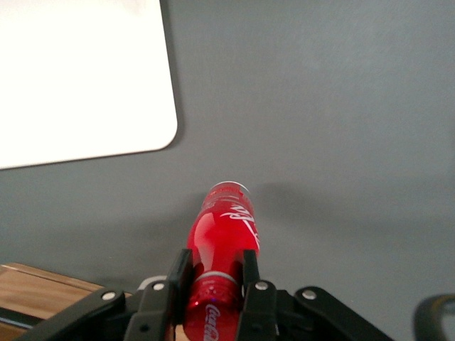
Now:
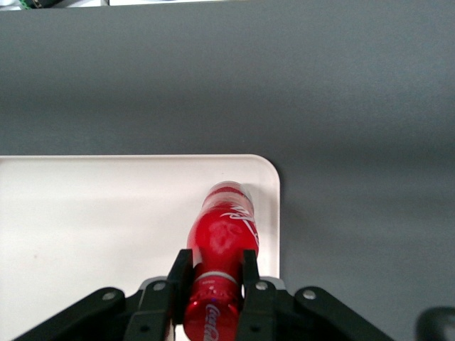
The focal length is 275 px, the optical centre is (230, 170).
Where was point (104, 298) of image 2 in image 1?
on the gripper
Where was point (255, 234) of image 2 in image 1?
moved
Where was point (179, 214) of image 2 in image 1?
[72, 14]
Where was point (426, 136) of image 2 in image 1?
out of view
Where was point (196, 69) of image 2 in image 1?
out of view
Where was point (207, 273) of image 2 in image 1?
moved
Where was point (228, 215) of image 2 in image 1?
moved
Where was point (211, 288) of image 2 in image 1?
moved
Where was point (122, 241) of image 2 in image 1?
[26, 48]
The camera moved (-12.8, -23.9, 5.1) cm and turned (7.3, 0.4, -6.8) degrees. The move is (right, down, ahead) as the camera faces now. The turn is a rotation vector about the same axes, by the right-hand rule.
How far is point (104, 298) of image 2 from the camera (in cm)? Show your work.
In image 1: it moves with the camera, so can't triangulate
Depth: about 10.0 cm
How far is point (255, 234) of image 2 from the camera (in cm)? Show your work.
In image 1: it moved, so can't triangulate
Depth: about 18.2 cm
